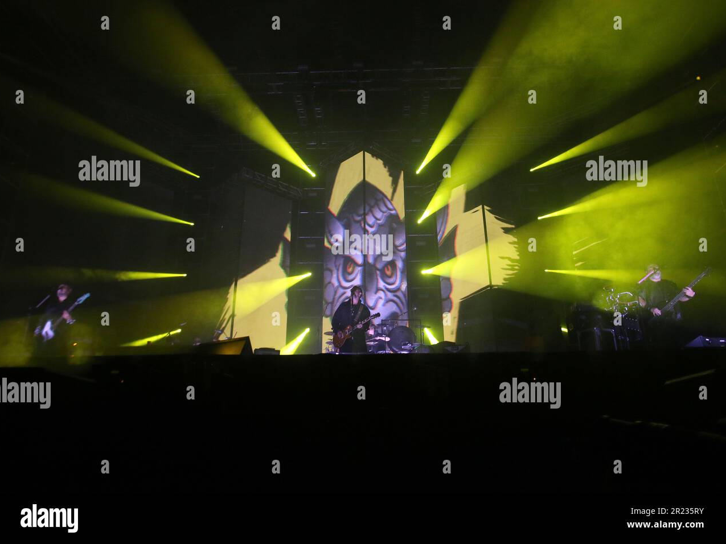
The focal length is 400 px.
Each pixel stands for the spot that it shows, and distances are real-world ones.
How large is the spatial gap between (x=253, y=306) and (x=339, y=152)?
464 cm

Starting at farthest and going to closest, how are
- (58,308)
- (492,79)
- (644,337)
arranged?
(492,79) > (58,308) > (644,337)

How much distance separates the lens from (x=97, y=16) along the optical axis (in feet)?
23.0

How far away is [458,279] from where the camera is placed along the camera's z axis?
9653mm

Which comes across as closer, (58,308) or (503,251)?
(58,308)

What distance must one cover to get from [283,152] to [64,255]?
17.9 ft

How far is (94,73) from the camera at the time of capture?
8.02m

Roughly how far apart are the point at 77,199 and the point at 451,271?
8.17 m

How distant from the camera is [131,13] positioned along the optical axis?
22.8 feet

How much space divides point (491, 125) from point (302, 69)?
4.75m

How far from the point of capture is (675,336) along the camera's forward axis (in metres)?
6.23

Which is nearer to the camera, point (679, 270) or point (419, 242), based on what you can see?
point (679, 270)

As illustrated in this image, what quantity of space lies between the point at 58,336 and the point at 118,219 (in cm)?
287

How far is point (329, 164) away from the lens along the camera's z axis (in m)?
10.6

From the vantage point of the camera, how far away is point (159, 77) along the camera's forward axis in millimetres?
8336

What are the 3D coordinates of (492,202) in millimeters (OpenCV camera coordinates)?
(3193, -1698, 9780)

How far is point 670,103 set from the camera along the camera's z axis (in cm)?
790

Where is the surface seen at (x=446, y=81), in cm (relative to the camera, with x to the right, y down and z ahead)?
(180, -413, 862)

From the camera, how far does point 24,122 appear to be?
7.02m

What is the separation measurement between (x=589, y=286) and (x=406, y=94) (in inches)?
235

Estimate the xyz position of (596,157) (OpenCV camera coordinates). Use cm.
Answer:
(557, -273, 950)

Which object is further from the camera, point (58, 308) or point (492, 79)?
point (492, 79)
